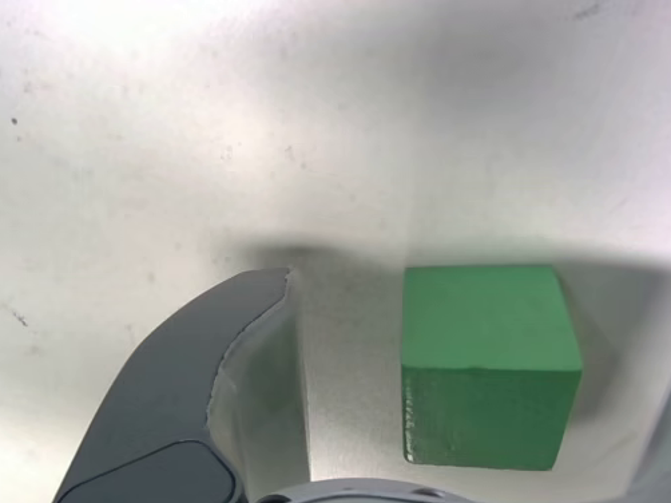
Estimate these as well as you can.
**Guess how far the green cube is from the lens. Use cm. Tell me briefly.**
It's roughly 11.9 cm from the lens.

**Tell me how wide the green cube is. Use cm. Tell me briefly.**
That'd be about 3.9 cm.

